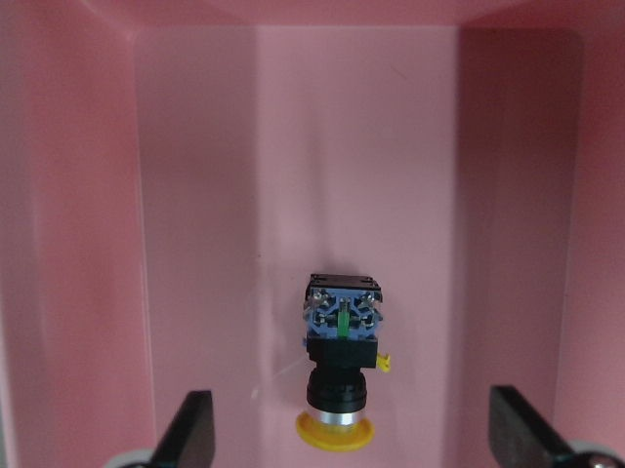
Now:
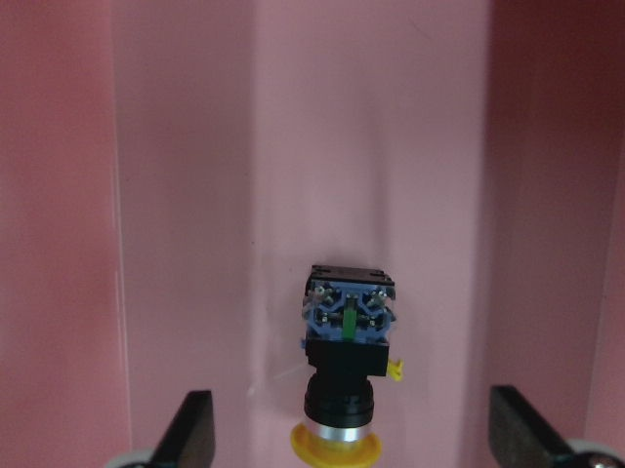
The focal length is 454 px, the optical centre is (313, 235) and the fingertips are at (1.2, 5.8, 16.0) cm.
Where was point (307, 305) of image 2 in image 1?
[307, 309]
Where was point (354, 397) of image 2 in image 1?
[349, 386]
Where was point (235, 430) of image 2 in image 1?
[247, 419]
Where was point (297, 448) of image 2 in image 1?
[302, 433]
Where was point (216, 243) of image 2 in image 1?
[227, 257]
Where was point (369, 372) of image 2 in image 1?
[362, 365]
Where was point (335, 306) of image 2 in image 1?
[331, 309]
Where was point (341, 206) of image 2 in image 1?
[334, 222]
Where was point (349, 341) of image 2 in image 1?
[344, 338]
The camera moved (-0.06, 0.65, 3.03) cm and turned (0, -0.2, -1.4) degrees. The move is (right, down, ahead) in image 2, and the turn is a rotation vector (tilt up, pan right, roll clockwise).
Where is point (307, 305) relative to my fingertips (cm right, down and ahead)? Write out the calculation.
In image 1: (307, 309)
Lens distortion: small
Without the rotation = (307, 309) rotated by (0, 0.2, 1.4) degrees = (307, 309)
Parallax in y = 309 - 305 = 4 px, too small to triangulate
Estimated depth ≈ 17.4 cm
Right of the camera = (x - centre x) · depth / focal length = (307 - 313) · 17.4 / 454 = -0.2 cm
Down from the camera = (y - centre y) · depth / focal length = (305 - 235) · 17.4 / 454 = 2.7 cm
From the fingertips = (right, down, depth) - fingertips = (-0.2, 2.7, 17.4) - (1.2, 5.8, 16.0) = (-1.4, -3.1, 1.4) cm
Would the fingertips close on that exact spot? no
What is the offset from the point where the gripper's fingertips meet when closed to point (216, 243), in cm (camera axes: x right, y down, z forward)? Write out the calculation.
In image 1: (227, 257)
Lens distortion: small
Without the rotation = (227, 257) rotated by (0, 0.2, 1.4) degrees = (228, 255)
Parallax in x = 228 - 216 = 12 px
Pixels from centre = 228 - 313 = -85 px
Depth = (focal length · move right - pixels from centre · move ahead) / parallax = (454 · (-0.06) - (-85) · 3.03) / 12 = (-27.24 - (-257.55)) / 12 = 230.31 / 12 = 19.2 cm
Right of the camera = (x - centre x) · depth / focal length = (216 - 313) · 19.2 / 454 = -4.1 cm
Down from the camera = (y - centre y) · depth / focal length = (243 - 235) · 19.2 / 454 = 0.3 cm
From the fingertips = (right, down, depth) - fingertips = (-4.1, 0.3, 19.2) - (1.2, 5.8, 16.0) = (-5.3, -5.5, 3.2) cm
Would the fingertips close on that exact spot? no
